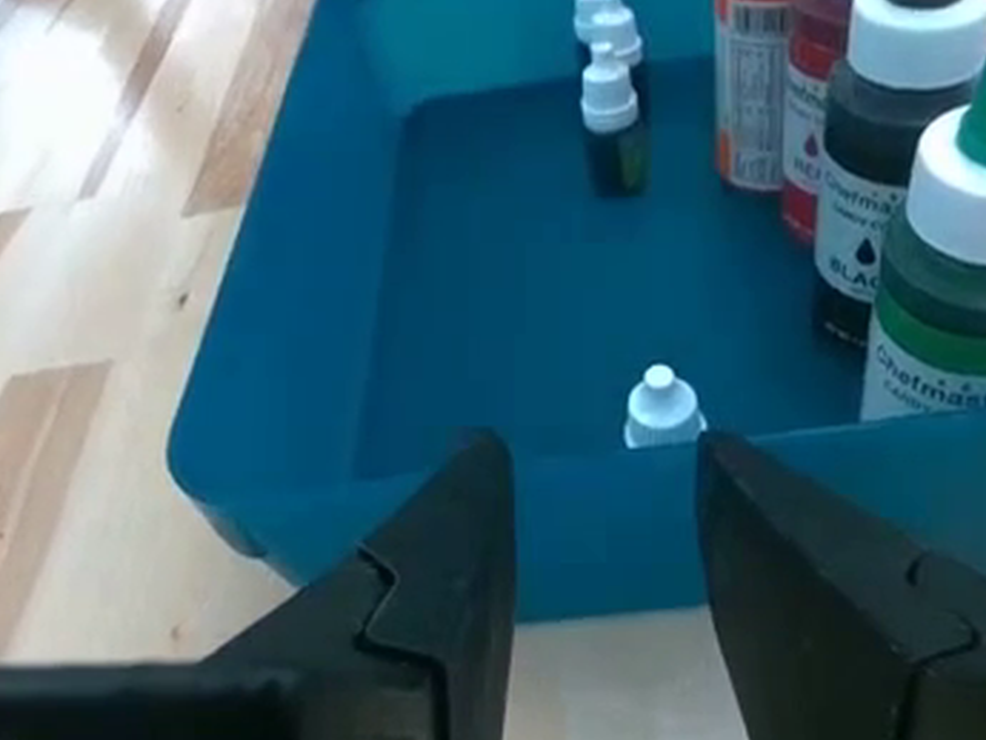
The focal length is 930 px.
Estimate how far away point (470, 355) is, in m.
0.279
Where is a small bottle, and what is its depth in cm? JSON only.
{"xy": [613, 110], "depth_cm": 29.6}
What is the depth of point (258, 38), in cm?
46.0
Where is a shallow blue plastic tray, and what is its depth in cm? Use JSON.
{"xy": [452, 295], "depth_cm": 29.8}
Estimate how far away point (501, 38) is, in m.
0.370
